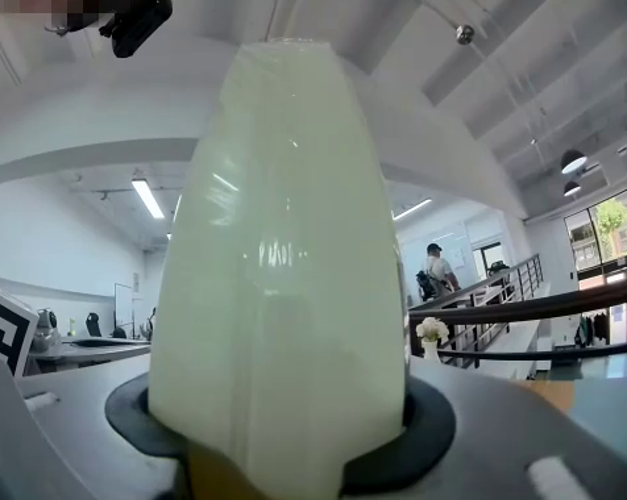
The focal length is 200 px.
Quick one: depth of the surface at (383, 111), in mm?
1845 millimeters.
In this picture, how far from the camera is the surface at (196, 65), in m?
1.007 meters.
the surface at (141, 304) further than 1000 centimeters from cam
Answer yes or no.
No.
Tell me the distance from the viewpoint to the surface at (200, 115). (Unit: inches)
37.4 inches.
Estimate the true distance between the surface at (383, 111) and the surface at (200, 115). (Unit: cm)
181.5 centimeters.
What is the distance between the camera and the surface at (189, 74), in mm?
977 millimeters.
